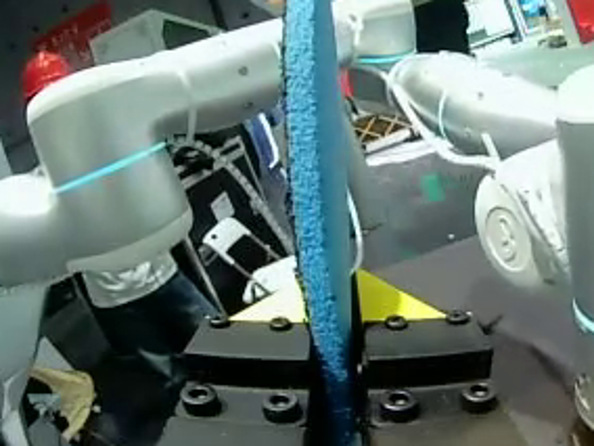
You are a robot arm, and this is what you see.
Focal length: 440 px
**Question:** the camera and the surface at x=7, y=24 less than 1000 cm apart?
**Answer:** yes

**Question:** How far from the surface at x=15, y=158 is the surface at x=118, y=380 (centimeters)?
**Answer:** Roughly 562 cm in a straight line.

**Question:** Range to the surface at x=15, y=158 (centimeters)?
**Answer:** The camera is 650 cm from the surface at x=15, y=158.

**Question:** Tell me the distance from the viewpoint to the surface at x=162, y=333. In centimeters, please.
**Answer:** About 158 cm from the camera.

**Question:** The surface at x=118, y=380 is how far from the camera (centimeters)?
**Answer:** Looks like 269 cm.

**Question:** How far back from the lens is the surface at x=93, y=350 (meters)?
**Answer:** It's 3.26 m away.

